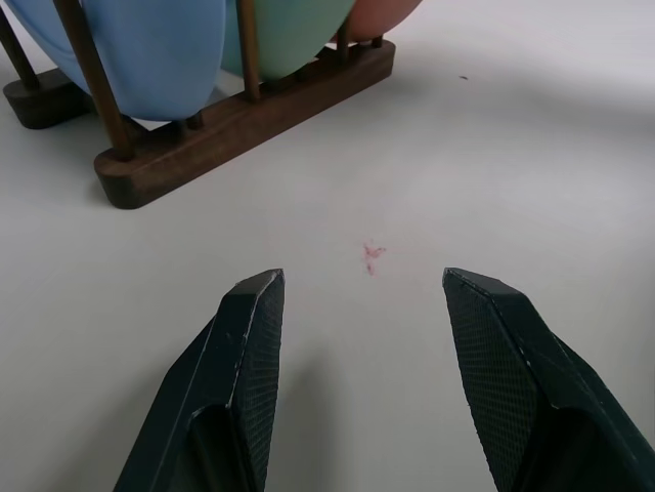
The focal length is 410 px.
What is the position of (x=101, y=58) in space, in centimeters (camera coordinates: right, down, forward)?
(-8.7, -7.3, 15.4)

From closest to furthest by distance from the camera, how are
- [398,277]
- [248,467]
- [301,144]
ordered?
[248,467], [398,277], [301,144]

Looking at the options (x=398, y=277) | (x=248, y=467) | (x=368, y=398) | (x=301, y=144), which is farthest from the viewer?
(x=301, y=144)

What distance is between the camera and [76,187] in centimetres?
19.1

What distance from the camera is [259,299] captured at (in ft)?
0.260

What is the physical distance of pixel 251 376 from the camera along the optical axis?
69mm

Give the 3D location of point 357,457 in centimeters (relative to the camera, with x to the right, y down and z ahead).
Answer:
(0.8, 5.8, 11.1)

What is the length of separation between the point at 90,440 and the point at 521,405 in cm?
11.5

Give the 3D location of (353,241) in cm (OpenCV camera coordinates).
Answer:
(1.1, -0.3, 17.5)

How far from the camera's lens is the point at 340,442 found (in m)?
0.115

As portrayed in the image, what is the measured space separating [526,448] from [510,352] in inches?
0.59

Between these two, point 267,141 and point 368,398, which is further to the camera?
point 267,141

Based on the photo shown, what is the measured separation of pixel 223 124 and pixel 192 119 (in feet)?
0.053

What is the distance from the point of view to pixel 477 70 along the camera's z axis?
0.970 feet

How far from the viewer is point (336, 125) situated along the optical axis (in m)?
0.241

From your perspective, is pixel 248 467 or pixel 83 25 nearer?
pixel 248 467

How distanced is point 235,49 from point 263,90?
0.027 m

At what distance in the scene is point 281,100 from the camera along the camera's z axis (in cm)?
22.6

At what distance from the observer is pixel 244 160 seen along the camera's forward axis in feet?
0.703

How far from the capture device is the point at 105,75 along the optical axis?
15.7 centimetres

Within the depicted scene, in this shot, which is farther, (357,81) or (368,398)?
(357,81)

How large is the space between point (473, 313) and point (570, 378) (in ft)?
0.081
